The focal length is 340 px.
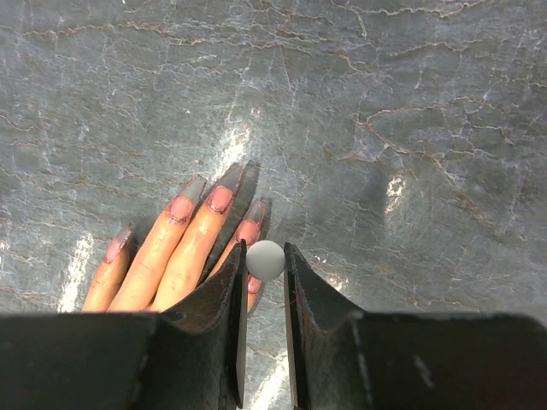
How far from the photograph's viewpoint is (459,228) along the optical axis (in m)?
0.153

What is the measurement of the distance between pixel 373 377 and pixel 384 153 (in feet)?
0.417

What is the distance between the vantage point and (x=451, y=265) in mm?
158

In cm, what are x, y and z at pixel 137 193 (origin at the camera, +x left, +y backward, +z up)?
(7.7, -19.2, 0.7)

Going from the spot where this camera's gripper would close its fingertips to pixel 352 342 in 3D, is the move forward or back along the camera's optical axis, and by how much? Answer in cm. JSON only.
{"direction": "back", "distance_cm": 10.5}

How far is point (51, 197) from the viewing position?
208mm

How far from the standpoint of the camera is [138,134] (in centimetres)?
18.2

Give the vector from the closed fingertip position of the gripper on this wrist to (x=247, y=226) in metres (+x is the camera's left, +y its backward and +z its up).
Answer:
(0.010, -0.018, 0.010)

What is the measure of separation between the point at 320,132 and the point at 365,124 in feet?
0.068

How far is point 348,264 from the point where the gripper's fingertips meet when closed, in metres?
0.047

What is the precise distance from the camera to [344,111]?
154mm

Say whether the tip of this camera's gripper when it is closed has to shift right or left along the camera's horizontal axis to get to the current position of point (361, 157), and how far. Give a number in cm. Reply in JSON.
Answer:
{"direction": "right", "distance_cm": 4.4}

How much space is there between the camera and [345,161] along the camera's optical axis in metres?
0.159

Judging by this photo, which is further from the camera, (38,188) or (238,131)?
(38,188)

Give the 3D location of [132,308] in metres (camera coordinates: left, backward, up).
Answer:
(0.074, -0.176, -0.055)

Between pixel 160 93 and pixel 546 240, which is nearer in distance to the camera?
pixel 546 240

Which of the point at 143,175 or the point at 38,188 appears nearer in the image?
the point at 143,175

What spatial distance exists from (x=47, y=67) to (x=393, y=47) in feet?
0.606

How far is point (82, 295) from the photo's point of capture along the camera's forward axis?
220mm

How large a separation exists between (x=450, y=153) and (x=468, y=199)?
2.3cm

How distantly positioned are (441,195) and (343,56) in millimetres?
77

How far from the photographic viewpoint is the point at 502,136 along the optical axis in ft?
0.461

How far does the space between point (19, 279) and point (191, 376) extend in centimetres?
24.1

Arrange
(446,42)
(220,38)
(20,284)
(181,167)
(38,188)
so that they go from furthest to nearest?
(20,284) → (38,188) → (181,167) → (220,38) → (446,42)

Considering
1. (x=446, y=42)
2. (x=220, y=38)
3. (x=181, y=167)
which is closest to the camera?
(x=446, y=42)

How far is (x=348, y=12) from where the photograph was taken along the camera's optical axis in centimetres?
14.4

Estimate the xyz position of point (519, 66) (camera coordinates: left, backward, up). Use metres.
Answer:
(-0.100, -0.134, 0.056)
